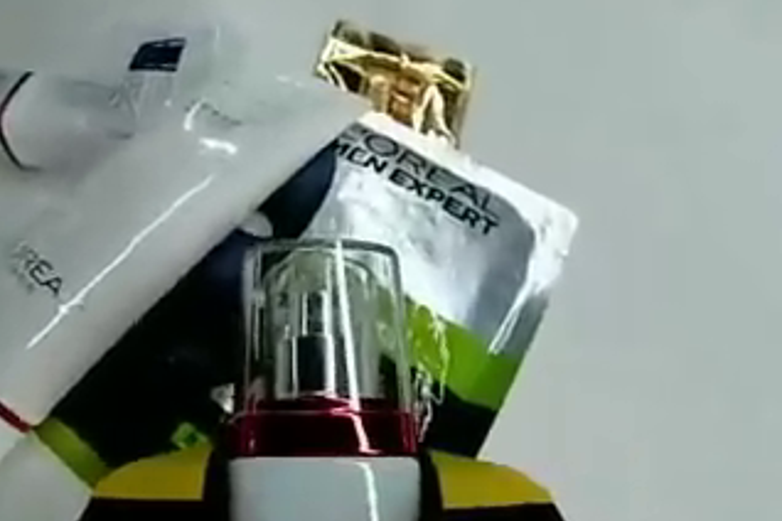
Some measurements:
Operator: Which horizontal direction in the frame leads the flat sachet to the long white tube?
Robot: Left
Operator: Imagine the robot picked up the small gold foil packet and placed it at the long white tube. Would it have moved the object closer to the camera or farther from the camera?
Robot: Closer
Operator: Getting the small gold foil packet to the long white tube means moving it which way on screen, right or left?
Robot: Left
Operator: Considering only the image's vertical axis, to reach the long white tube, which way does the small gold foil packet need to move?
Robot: Down
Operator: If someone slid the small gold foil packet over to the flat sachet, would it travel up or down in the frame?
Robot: Down
